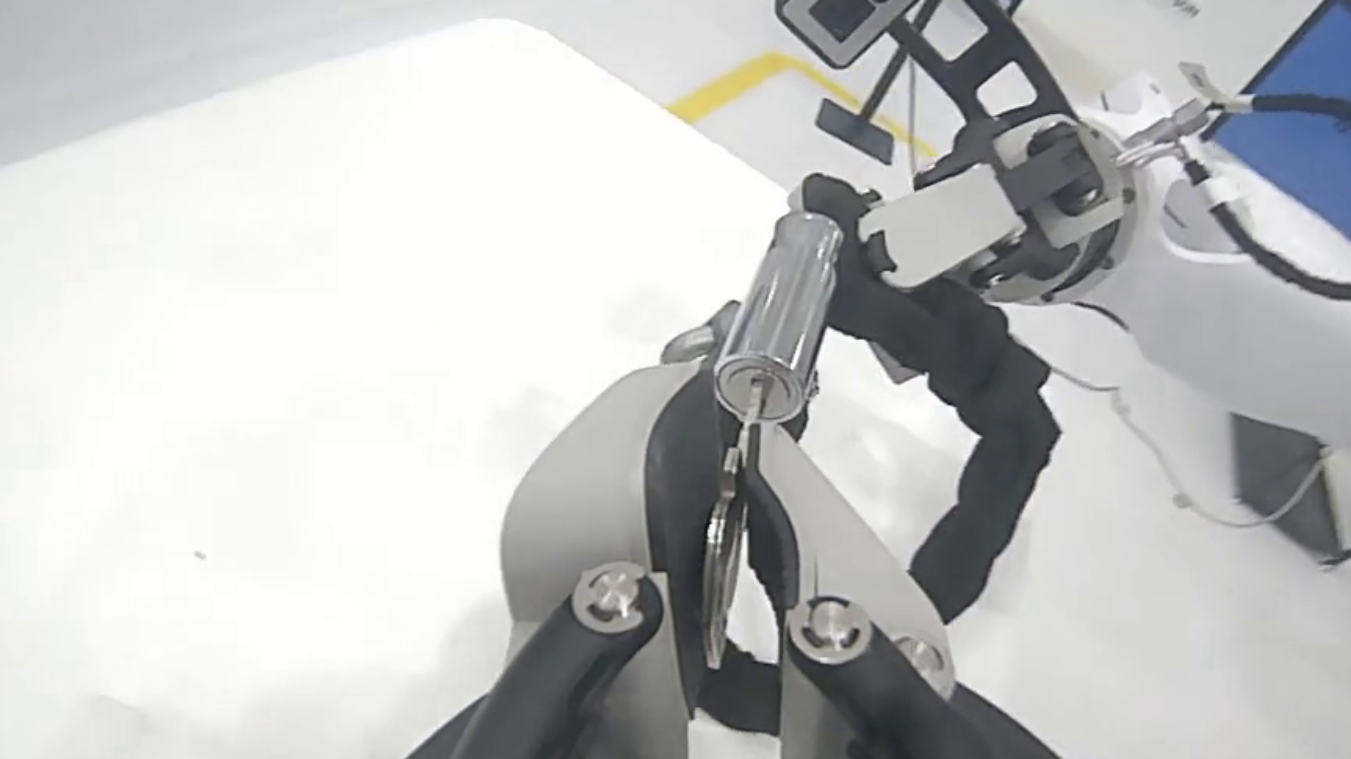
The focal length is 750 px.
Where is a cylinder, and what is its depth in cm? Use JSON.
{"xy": [770, 351], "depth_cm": 13.8}
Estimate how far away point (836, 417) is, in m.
0.510
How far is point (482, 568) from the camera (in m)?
0.342
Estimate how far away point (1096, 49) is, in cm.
361.6
